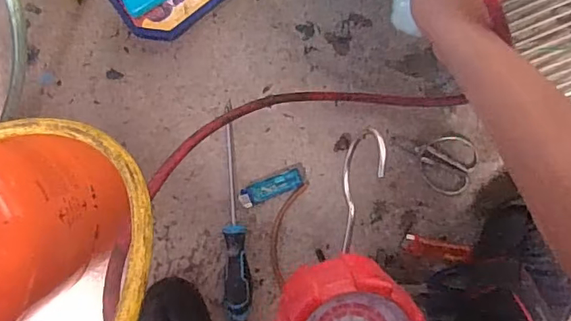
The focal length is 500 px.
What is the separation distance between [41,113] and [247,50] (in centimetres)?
29.2

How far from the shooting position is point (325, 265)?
0.264 meters

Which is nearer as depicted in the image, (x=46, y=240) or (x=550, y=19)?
(x=46, y=240)

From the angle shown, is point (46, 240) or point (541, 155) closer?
point (541, 155)

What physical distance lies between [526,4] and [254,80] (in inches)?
12.83

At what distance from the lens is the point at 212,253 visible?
64.6 cm

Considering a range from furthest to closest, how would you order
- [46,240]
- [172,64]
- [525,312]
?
[172,64] → [525,312] → [46,240]

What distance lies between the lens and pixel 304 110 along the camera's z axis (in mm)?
621

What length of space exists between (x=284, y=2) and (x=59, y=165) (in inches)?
12.80

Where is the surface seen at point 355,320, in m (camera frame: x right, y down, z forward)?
(0.033, 0.078, 0.258)

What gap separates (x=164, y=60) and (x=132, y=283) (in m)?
0.433

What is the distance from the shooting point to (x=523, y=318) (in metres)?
0.570

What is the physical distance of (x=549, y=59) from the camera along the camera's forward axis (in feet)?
1.948

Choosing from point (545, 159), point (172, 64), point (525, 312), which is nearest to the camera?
point (545, 159)

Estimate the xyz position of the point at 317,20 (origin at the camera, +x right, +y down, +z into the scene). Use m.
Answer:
(0.037, -0.174, 0.601)

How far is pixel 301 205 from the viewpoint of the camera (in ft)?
2.077

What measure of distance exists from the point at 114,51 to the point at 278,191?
0.920ft

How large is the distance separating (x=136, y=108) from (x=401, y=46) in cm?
34.4

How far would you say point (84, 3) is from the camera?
0.616m

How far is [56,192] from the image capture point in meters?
0.435

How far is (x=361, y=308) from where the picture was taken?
258 millimetres

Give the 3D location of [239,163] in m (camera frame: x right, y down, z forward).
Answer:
(-0.061, 0.002, 0.631)

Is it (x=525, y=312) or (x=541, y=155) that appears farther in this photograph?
(x=525, y=312)
